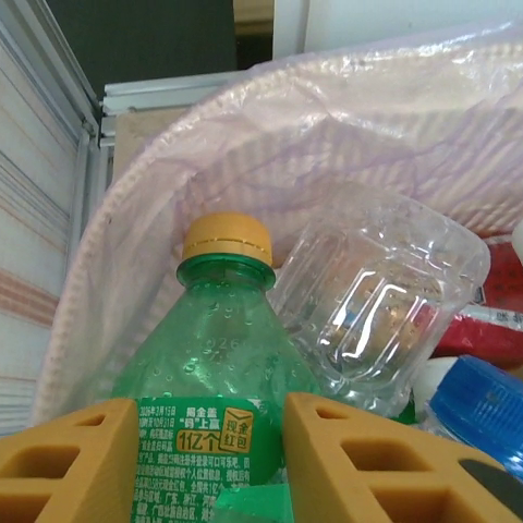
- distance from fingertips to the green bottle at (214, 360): 1.2 cm
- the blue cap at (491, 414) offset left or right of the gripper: right by 7.0 cm
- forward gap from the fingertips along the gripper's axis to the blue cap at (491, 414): 0.8 cm
